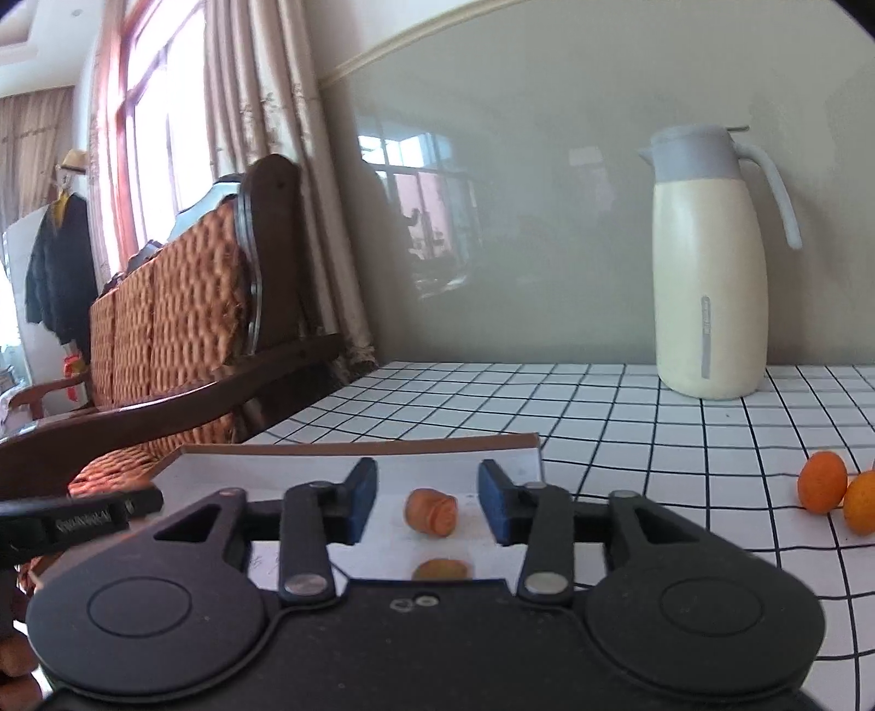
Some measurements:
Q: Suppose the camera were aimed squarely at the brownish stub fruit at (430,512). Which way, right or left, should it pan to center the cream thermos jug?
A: right
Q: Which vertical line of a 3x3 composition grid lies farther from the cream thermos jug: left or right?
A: left
